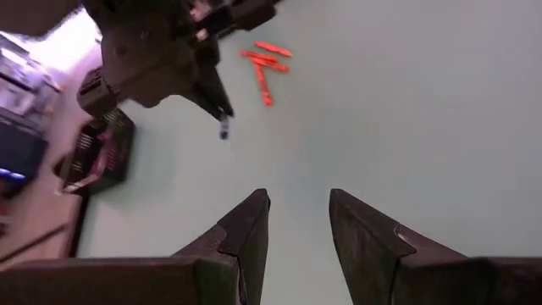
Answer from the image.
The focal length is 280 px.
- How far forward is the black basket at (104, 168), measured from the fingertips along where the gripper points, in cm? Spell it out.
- Thirty-one centimetres.
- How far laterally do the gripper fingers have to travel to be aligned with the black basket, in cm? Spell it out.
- Left: twenty-nine centimetres.
